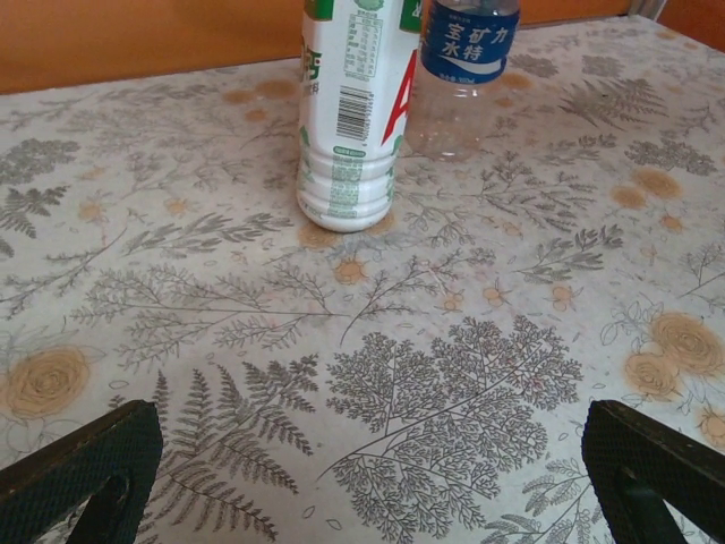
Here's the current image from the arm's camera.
Q1. What distance separates the white bottle seen at 346,136 from the camera?
A: 5.1 inches B: 10.0 inches C: 19.5 inches
A1. B

Q2. Which one is less deep in the scene, the surface at 6,235 or the surface at 702,44?
A: the surface at 702,44 B: the surface at 6,235
A2. B

Q3. Let me know the depth of the surface at 623,158.
A: 15.8 inches B: 27.8 inches
A3. A

Q4. i need the depth for the surface at 411,150
A: 10.4 inches B: 15.2 inches
A4. B

Q5. Which has the larger distance to the camera, the surface at 389,486 or the surface at 188,205?
A: the surface at 389,486 B: the surface at 188,205
A5. B

